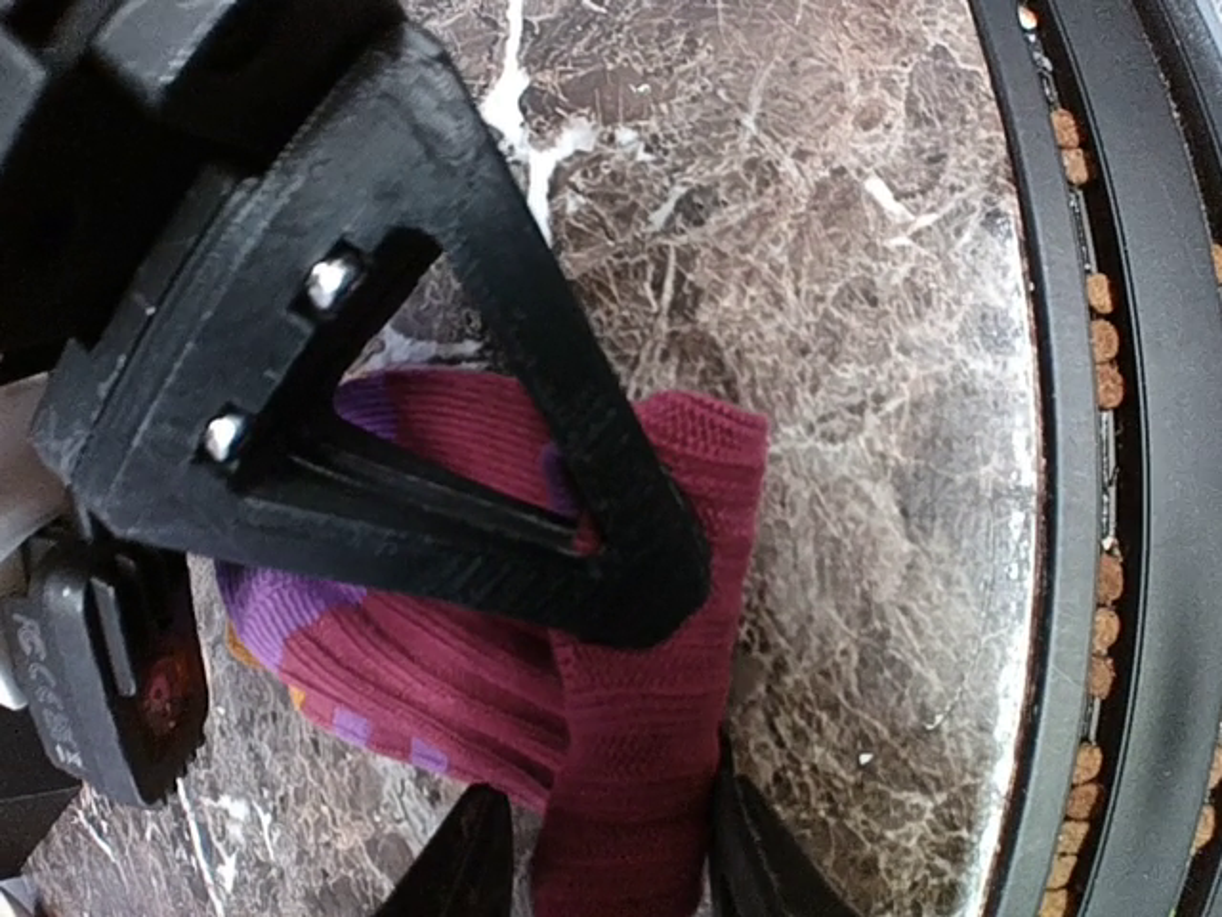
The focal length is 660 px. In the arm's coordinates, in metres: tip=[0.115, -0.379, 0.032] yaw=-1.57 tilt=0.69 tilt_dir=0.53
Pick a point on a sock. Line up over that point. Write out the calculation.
Sock: pixel (625, 822)
Going straight down, the gripper lands at: (609, 803)
Gap right in the picture ≈ 0.004 m
Gap up in the picture ≈ 0.000 m
Picture right, in the arm's axes = (cos(yaw), sin(yaw)) = (cos(-1.57), sin(-1.57)) = (0.001, -1.000)
Picture up, in the arm's axes = (-sin(yaw), cos(yaw)) = (1.000, 0.001)
Move = gap right × picture right + gap up × picture up = 0.004 × (0.001, -1.000) + 0.000 × (1.000, 0.001) = (0.000, -0.004) m
Goal = tip + move = (0.115, -0.379) + (0.000, -0.004) = (0.115, -0.383) m
Distance to move = √(0.000² + (-0.004)²) = 0.004 m
Lined up before moving (within 0.02 m)? 0.004 < 0.02, so yes
